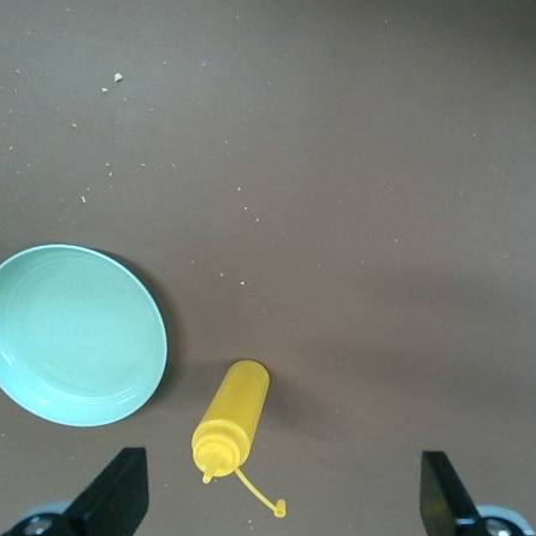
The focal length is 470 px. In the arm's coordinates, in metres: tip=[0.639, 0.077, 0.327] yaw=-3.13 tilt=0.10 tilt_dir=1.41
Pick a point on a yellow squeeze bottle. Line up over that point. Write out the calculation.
Yellow squeeze bottle: at (222, 442)
Going straight down, the gripper lands at: (311, 281)
Offset right in the picture ≈ -0.066 m
Offset up in the picture ≈ -0.095 m
Picture right, in the arm's axes = (cos(yaw), sin(yaw)) = (cos(-3.13), sin(-3.13)) = (-1.000, -0.012)
Picture up, in the arm's axes = (-sin(yaw), cos(yaw)) = (0.012, -1.000)
Move = offset right × picture right + offset up × picture up = -0.066 × (-1.000, -0.012) + (-0.095) × (0.012, -1.000) = (0.065, 0.096) m
New position = tip + move = (0.639, 0.077) + (0.065, 0.096) = (0.704, 0.173) m
Length of the move = √(0.065² + 0.096²) = 0.116 m
Already lined up (within 0.02 m)? 0.116 ≥ 0.02, so no
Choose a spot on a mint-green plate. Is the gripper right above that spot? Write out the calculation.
Mint-green plate: at (69, 328)
Going straight down, the gripper lands at: (311, 281)
Offset right in the picture ≈ -0.260 m
Offset up in the picture ≈ -0.049 m
Picture right, in the arm's axes = (cos(yaw), sin(yaw)) = (cos(-3.13), sin(-3.13)) = (-1.000, -0.012)
Picture up, in the arm's axes = (-sin(yaw), cos(yaw)) = (0.012, -1.000)
Move = offset right × picture right + offset up × picture up = -0.260 × (-1.000, -0.012) + (-0.049) × (0.012, -1.000) = (0.259, 0.052) m
New position = tip + move = (0.639, 0.077) + (0.259, 0.052) = (0.898, 0.129) m
Length of the move = √(0.259² + 0.052²) = 0.264 m
Lined up (within 0.02 m)? 0.264 ≥ 0.02, so no
